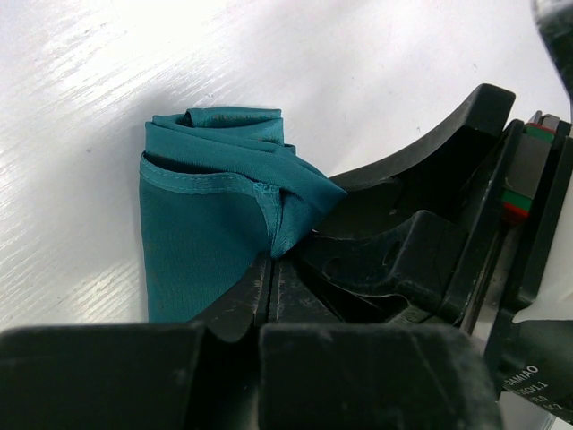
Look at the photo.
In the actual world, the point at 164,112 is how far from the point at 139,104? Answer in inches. ~0.5 inches.
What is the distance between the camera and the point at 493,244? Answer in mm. ~85 millimeters.
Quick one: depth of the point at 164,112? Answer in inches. ~6.5 inches.
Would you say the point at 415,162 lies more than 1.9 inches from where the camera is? Yes.
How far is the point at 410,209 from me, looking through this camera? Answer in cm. ~13.2 centimeters.
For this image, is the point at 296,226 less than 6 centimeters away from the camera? No.
